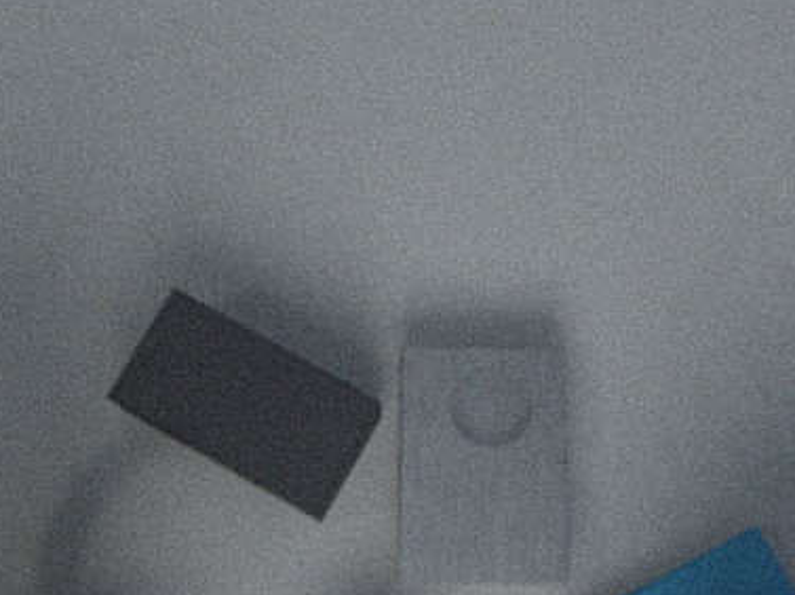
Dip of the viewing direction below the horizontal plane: 76 deg
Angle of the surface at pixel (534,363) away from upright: 90 deg
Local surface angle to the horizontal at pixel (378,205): 0 deg
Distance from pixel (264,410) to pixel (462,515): 2 inches
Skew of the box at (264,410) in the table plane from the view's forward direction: 62 deg
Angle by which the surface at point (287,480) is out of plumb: 89 deg
